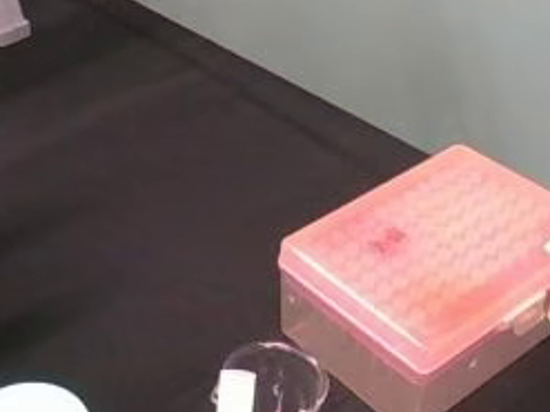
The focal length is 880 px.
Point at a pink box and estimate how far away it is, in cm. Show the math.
Position in the image: (419, 288)
Opposite edges: (380, 187), (508, 364)
Size in pixels = sqrt((508 - 380)^2 + (364 - 187)^2) = 218 px
Actual size: about 9.3 cm
Distance from the camera = focal length * actual size / size in pixels = 880 * 9.3 / 218 = 37.5 cm
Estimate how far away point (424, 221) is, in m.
0.376
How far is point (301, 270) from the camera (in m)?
0.365
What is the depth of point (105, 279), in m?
0.440
